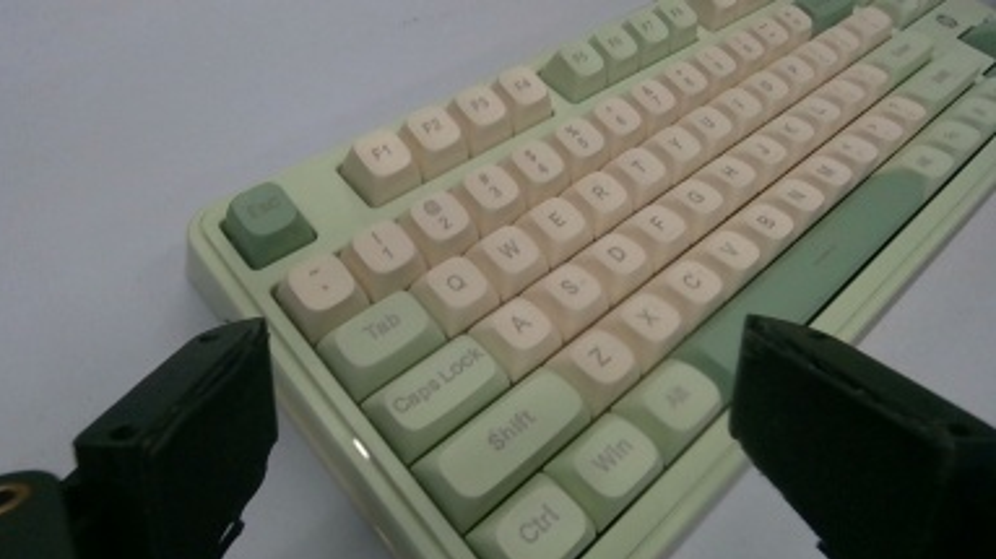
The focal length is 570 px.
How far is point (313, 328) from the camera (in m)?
0.14
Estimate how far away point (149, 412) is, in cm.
6.8
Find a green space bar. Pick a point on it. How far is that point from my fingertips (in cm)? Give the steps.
Where the fingertips would meet: at (493, 349), depth ≈ 11.4 cm
Green space bar: at (799, 284), depth ≈ 15.6 cm
Forward = object depth − fingertip depth = 15.6 − 11.4 = 4.2 cm
Right of the fingertips ≈ 8.9 cm
Down from the fingertips ≈ -1.5 cm
Distance = √(forward² + right² + down²) = √(4.2² + 8.9² + (-1.5)²) = 10.0 cm
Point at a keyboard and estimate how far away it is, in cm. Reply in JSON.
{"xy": [508, 266], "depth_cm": 15.0}
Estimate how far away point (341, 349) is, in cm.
13.1
